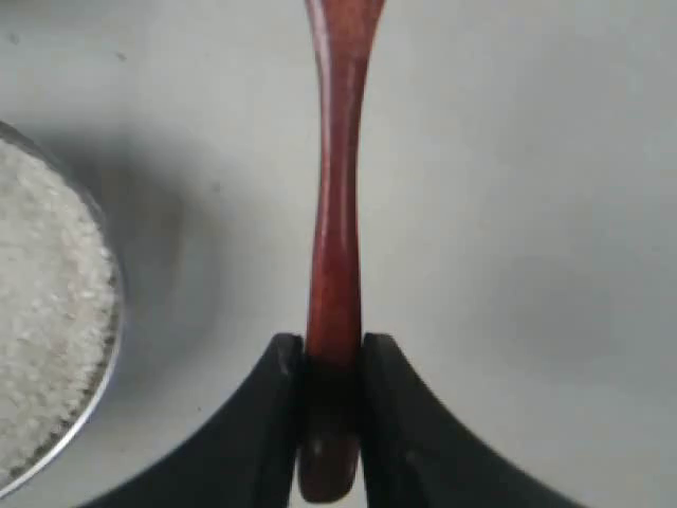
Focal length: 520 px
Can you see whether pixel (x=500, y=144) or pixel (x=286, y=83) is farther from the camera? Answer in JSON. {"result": "pixel (x=500, y=144)"}
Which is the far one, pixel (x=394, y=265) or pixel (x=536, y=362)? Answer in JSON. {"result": "pixel (x=536, y=362)"}
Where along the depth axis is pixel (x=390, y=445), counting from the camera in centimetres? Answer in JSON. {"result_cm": 7.7}
